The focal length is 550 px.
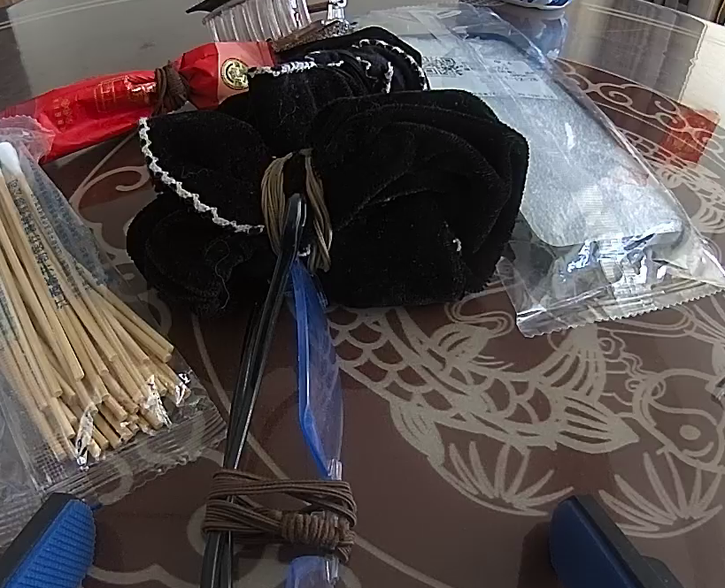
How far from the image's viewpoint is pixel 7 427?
101mm

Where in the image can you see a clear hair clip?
(274, 2)

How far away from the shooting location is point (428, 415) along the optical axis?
0.404 feet

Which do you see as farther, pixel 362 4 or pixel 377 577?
pixel 362 4

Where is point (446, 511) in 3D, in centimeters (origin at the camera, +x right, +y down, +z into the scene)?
(1.8, 4.6, 10.8)

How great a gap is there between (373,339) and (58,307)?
7.8 centimetres

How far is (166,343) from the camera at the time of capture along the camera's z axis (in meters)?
0.123

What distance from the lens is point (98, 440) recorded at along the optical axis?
4.18 inches

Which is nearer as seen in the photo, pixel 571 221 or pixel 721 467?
pixel 721 467

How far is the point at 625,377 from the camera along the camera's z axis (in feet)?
0.438

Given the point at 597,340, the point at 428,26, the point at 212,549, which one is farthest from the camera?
the point at 428,26

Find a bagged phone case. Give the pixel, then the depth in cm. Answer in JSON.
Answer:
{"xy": [578, 174], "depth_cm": 17.2}

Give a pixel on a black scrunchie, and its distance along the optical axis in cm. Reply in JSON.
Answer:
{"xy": [357, 192], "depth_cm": 11.5}

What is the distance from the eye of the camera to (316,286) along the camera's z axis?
0.124 m

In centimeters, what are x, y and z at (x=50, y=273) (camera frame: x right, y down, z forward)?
(-7.8, -0.7, 12.1)

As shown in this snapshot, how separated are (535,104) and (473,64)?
0.036 meters

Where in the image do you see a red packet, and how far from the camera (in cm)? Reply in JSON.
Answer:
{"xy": [128, 95], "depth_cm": 17.8}

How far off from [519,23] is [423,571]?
1.034 feet

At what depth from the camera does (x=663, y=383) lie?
133 millimetres

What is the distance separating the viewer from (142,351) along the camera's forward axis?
0.118 metres
